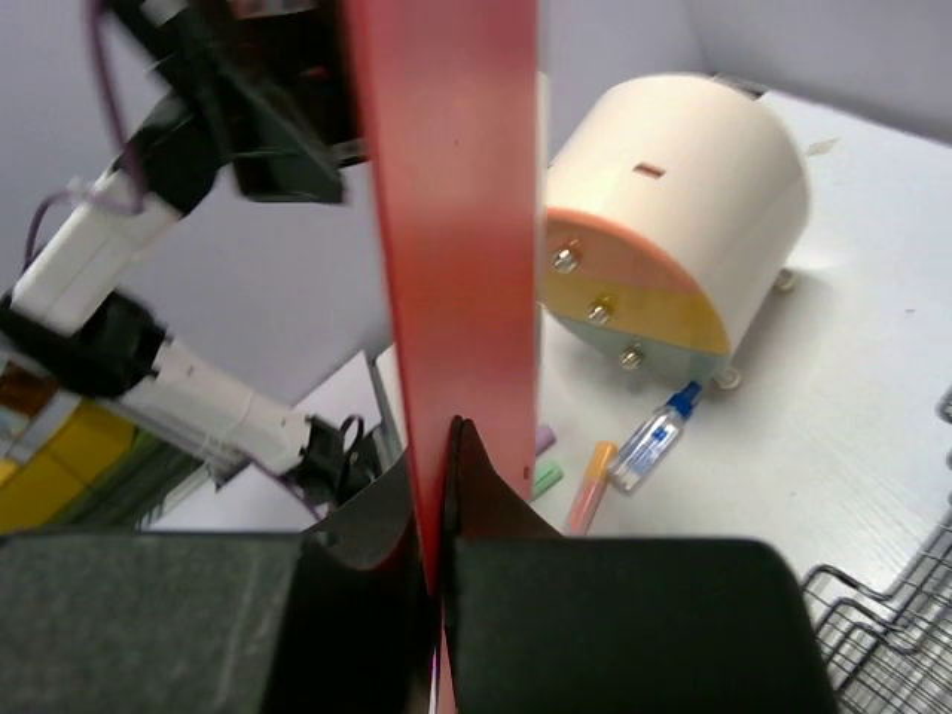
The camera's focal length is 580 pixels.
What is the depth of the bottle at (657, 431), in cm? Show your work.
Actual size ≈ 13.1 cm
Edges: (614, 485), (697, 384)
Size in pixels = √((697 - 614)² + (485 - 384)²) = 131 px
Depth = focal length · actual size / size in pixels = 580 · 13.1 / 131 = 58.0 cm
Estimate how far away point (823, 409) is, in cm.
51.6
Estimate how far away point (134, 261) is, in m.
0.457
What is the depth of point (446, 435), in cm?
12.9
